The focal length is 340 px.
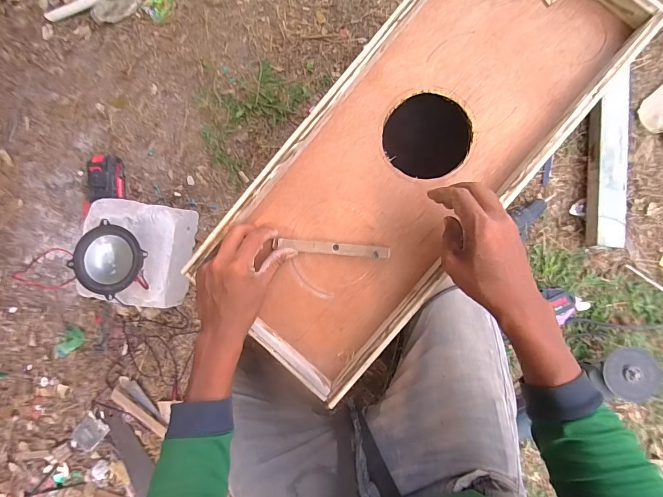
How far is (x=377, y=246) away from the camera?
45.5 centimetres

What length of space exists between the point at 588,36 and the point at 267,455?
29.54 inches

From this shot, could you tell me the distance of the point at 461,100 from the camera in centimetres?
45.4

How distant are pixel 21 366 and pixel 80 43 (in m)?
0.804

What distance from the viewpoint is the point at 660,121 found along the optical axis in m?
0.697

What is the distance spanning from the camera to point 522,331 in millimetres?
331

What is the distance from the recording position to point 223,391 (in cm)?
38.5

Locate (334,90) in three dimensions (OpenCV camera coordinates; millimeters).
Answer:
(4, -205, 443)

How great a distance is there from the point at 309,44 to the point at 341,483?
81.8cm

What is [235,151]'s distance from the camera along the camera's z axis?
2.519 feet

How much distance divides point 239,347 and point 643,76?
931 mm

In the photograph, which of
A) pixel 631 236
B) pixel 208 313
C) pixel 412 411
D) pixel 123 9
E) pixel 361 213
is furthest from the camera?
pixel 123 9

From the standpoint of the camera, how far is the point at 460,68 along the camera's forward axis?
0.456m

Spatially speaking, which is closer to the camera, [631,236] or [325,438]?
[325,438]

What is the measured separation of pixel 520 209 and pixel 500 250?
412mm

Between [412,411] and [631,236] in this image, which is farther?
[631,236]

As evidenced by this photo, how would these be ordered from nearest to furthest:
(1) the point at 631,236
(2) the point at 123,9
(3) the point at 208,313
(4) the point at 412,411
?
(3) the point at 208,313 < (4) the point at 412,411 < (1) the point at 631,236 < (2) the point at 123,9

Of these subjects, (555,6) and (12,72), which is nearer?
(555,6)

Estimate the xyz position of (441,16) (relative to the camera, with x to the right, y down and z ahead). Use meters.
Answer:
(0.147, -0.311, 0.458)

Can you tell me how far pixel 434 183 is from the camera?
46.2 cm

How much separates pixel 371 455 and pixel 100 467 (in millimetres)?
726

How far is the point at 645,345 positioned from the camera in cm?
69.3

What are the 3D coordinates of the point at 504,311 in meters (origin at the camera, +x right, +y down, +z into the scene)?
(0.170, 0.062, 0.336)
